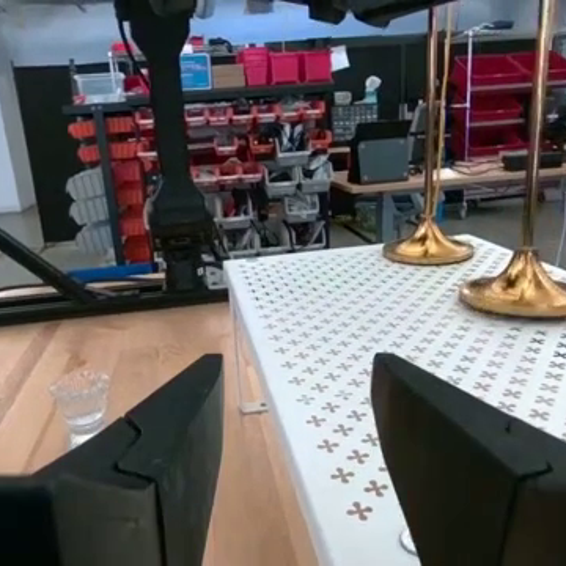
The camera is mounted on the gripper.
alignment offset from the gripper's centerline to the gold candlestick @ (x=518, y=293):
right 135 mm, then down 43 mm
